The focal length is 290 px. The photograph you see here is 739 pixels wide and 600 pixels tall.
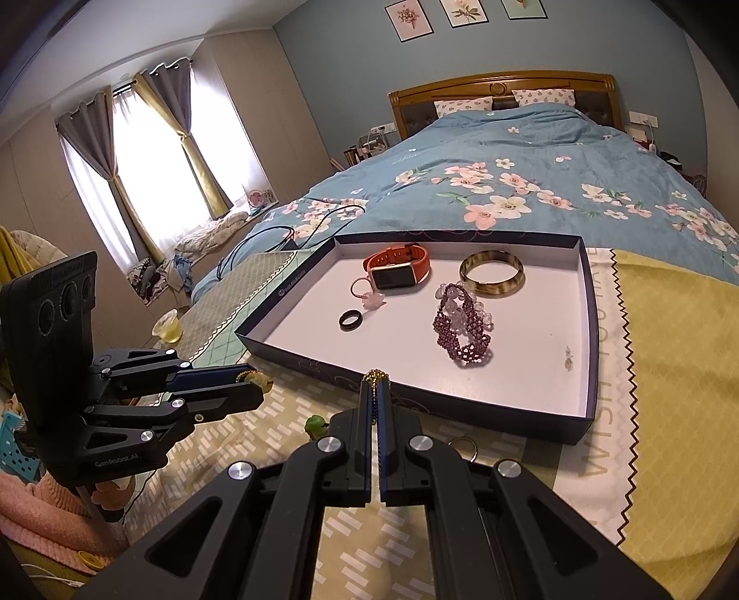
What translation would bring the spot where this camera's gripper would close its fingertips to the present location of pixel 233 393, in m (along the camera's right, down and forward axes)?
(-0.078, 0.005, 0.012)

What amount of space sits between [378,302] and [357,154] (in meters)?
2.442

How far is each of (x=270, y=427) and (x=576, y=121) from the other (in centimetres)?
190.3

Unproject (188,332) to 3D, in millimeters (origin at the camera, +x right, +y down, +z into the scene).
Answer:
(-287, 20, 379)

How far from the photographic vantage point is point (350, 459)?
7.7 centimetres

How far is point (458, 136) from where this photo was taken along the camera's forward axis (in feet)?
4.191

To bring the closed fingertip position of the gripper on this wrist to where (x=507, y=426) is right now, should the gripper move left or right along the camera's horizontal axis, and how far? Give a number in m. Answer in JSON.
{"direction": "right", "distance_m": 0.075}

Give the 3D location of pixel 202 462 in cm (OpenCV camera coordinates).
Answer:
(-14.4, 12.2, 18.9)

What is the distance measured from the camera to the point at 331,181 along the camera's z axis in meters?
1.226

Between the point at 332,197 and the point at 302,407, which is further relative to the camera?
the point at 332,197

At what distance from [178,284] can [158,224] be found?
66.9 centimetres

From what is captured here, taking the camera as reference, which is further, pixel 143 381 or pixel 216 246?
pixel 216 246

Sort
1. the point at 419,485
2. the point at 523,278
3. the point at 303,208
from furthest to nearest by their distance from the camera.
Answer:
the point at 303,208
the point at 523,278
the point at 419,485

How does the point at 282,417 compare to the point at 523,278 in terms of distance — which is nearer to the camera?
the point at 282,417

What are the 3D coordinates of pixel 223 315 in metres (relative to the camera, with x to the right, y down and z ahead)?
(-0.217, -0.007, 0.378)

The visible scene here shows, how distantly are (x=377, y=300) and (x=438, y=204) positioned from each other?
1.185 ft

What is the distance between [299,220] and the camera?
0.959m

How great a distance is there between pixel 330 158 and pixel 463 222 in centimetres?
276.4

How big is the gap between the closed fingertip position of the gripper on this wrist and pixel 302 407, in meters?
0.103

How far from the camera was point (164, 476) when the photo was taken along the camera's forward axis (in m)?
0.185

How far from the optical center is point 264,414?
21.5 cm

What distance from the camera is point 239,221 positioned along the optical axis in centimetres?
208.9

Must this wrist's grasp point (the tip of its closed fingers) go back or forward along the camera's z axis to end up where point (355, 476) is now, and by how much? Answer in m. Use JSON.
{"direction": "back", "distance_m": 0.059}

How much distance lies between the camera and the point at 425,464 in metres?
0.073

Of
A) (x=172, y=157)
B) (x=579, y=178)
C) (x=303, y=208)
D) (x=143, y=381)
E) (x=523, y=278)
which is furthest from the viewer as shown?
(x=172, y=157)

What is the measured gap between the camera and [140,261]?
167.7 cm

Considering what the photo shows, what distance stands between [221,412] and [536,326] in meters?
0.220
